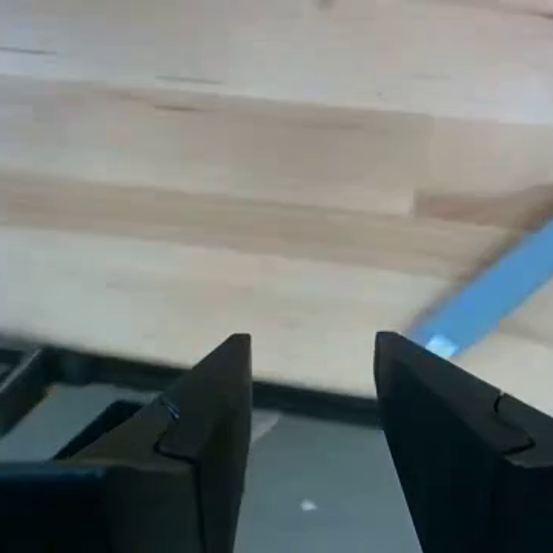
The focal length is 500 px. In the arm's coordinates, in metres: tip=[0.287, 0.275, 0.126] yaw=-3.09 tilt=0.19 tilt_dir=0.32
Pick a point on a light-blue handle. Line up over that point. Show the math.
Light-blue handle: pixel (470, 314)
Going straight down, the gripper lands at: (353, 199)
Gap right in the picture ≈ 0.059 m
Gap up in the picture ≈ -0.049 m
Picture right, in the arm's axes = (cos(yaw), sin(yaw)) = (cos(-3.09), sin(-3.09)) = (-0.999, -0.052)
Picture up, in the arm's axes = (-sin(yaw), cos(yaw)) = (0.052, -0.999)
Move = gap right × picture right + gap up × picture up = 0.059 × (-0.999, -0.052) + (-0.049) × (0.052, -0.999) = (-0.061, 0.046) m
Goal = tip + move = (0.287, 0.275) + (-0.061, 0.046) = (0.226, 0.321) m
Length of the move = √((-0.061)² + 0.046²) = 0.076 m
Already lined up (within 0.02 m)? 0.076 ≥ 0.02, so no
